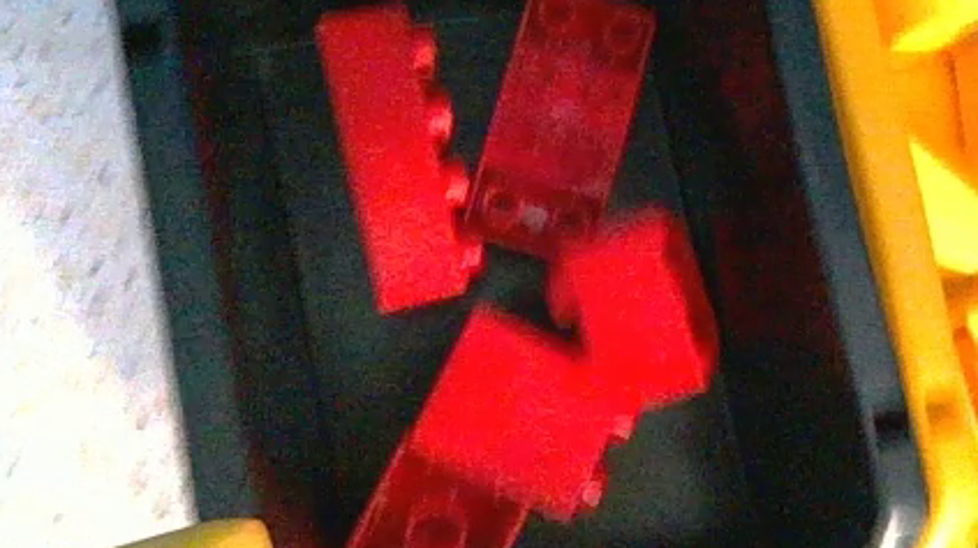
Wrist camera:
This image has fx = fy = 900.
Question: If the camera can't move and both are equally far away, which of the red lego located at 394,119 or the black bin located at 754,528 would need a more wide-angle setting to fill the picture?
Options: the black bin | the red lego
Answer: the black bin

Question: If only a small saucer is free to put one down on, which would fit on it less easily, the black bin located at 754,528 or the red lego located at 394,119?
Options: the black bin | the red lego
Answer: the black bin

